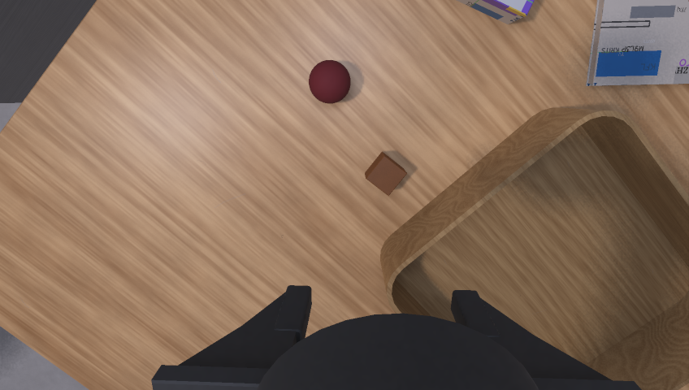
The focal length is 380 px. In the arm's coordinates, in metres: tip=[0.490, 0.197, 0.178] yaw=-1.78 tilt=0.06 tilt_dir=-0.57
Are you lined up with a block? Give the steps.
Block: pixel (385, 173)
Where the gripper would land: (360, 167)
Offset right in the picture ≈ 0.024 m
Offset up in the picture ≈ 0.000 m
Picture right, in the arm's axes = (cos(yaw), sin(yaw)) = (cos(-1.78), sin(-1.78)) = (-0.208, -0.978)
Picture up, in the arm's axes = (-sin(yaw), cos(yaw)) = (0.978, -0.208)
Move = offset right · picture right + offset up · picture up = 0.024 · (-0.208, -0.978) + 0.000 · (0.978, -0.208) = (-0.005, -0.023) m
Target = tip + move = (0.490, 0.197) + (-0.005, -0.023) = (0.485, 0.174) m
Distance to move = √((-0.005)² + (-0.023)²) = 0.024 m
Lined up (within 0.02 m)? 0.024 ≥ 0.02, so no
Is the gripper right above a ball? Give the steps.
Ball: pixel (329, 81)
Where the gripper would land: (360, 167)
Offset right in the picture ≈ -0.031 m
Offset up in the picture ≈ 0.085 m
Picture right, in the arm's axes = (cos(yaw), sin(yaw)) = (cos(-1.78), sin(-1.78)) = (-0.208, -0.978)
Picture up, in the arm's axes = (-sin(yaw), cos(yaw)) = (0.978, -0.208)
Move = offset right · picture right + offset up · picture up = -0.031 · (-0.208, -0.978) + 0.085 · (0.978, -0.208) = (0.090, 0.013) m
Target = tip + move = (0.490, 0.197) + (0.090, 0.013) = (0.580, 0.210) m
Distance to move = √(0.090² + 0.013²) = 0.091 m
Lined up (within 0.02 m)? 0.091 ≥ 0.02, so no
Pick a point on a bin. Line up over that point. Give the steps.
Bin: pixel (562, 245)
Where the gripper would land: (360, 167)
Offset right in the picture ≈ 0.223 m
Offset up in the picture ≈ -0.083 m
Picture right, in the arm's axes = (cos(yaw), sin(yaw)) = (cos(-1.78), sin(-1.78)) = (-0.208, -0.978)
Picture up, in the arm's axes = (-sin(yaw), cos(yaw)) = (0.978, -0.208)
Move = offset right · picture right + offset up · picture up = 0.223 · (-0.208, -0.978) + (-0.083) · (0.978, -0.208) = (-0.128, -0.201) m
Target = tip + move = (0.490, 0.197) + (-0.128, -0.201) = (0.362, -0.004) m
Distance to move = √((-0.128)² + (-0.201)²) = 0.238 m
Lined up before the move (within 0.02 m)? 0.238 ≥ 0.02, so no
